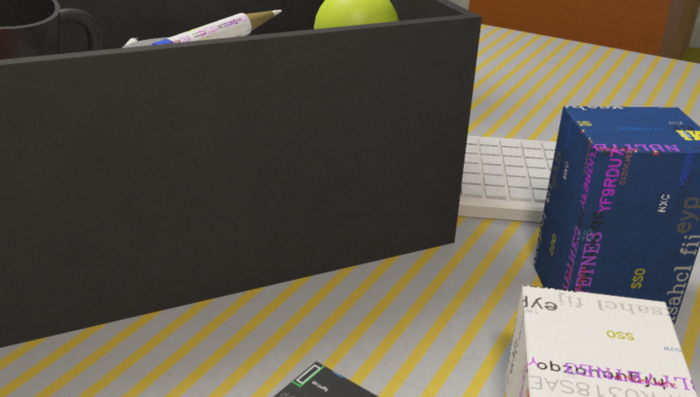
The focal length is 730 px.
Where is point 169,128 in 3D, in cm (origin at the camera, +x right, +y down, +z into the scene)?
(-10.1, -3.9, 40.9)

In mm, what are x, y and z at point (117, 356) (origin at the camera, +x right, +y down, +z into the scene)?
(-136, 92, 426)

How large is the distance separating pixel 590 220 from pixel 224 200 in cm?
21.8

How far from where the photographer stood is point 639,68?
90.6 centimetres

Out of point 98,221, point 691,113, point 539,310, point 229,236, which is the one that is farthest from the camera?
point 691,113

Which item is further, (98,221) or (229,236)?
(229,236)

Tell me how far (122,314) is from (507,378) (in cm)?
23.6

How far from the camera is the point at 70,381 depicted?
0.408 metres

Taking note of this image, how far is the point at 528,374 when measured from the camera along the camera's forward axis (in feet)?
1.083

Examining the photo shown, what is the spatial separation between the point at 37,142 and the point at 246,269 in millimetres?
154

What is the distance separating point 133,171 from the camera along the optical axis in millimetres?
413

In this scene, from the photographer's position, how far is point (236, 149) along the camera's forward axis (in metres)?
0.433

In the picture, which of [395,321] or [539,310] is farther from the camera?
[395,321]

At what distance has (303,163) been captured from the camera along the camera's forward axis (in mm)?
457

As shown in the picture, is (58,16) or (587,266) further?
(58,16)

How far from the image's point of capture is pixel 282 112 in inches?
17.08

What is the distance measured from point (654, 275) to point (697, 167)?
7.5cm

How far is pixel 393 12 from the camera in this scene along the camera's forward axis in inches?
19.64

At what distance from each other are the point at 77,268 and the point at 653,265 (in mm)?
344

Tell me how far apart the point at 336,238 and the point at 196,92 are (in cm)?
14.6

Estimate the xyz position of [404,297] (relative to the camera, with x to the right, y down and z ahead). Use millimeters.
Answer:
(36, 66, 485)

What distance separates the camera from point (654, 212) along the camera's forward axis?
16.74 inches

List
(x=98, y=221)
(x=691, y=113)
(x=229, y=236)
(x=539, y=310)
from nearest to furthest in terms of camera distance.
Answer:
(x=539, y=310) < (x=98, y=221) < (x=229, y=236) < (x=691, y=113)
